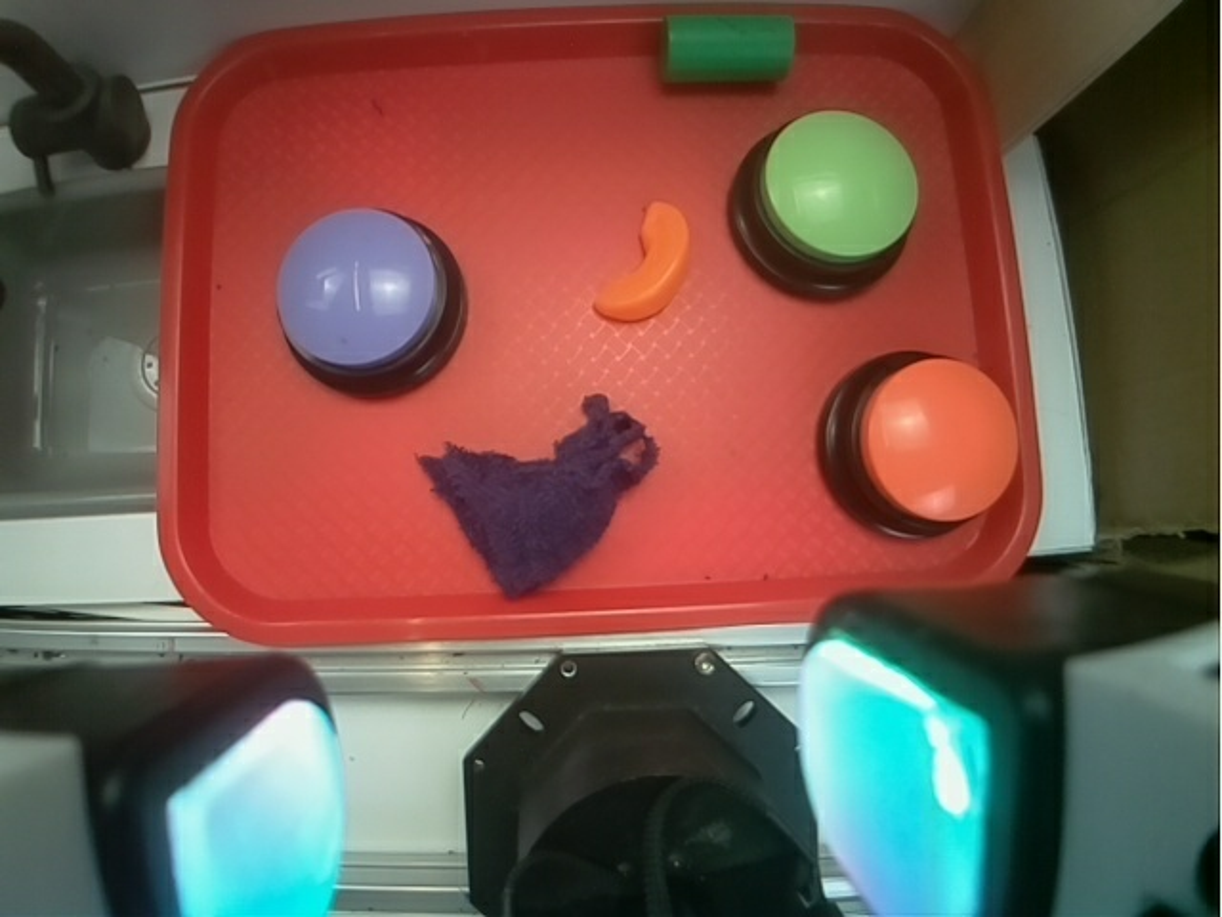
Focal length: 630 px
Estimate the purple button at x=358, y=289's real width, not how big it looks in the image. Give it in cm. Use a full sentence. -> To grasp the purple button at x=358, y=289, the gripper must open about 8.0 centimetres.
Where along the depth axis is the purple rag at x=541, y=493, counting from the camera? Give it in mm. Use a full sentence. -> In camera coordinates, the purple rag at x=541, y=493 has a depth of 280 millimetres.
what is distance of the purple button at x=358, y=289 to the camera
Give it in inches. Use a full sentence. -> In this image, the depth of the purple button at x=358, y=289 is roughly 10.5 inches.
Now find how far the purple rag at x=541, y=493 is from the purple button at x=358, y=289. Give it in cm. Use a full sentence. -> Taking depth into account, the purple button at x=358, y=289 and the purple rag at x=541, y=493 are 11.8 centimetres apart.
